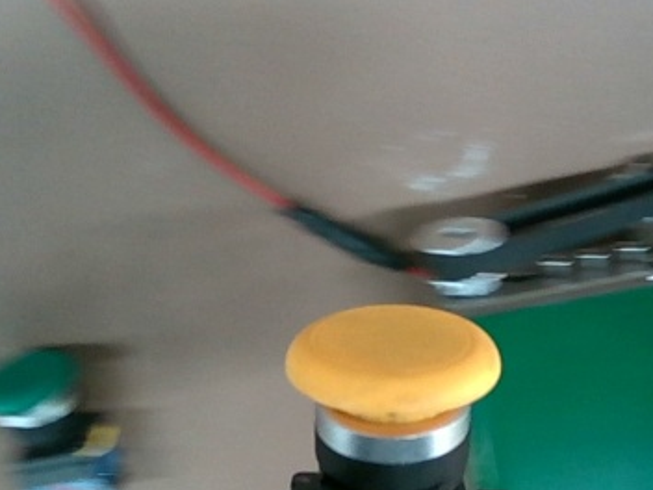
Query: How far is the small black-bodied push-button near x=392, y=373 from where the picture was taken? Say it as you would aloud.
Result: one hundred twenty-five millimetres
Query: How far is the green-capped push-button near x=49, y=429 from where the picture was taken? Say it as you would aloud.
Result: three hundred twenty-seven millimetres
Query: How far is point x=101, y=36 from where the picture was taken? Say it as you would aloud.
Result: two hundred eighty-six millimetres
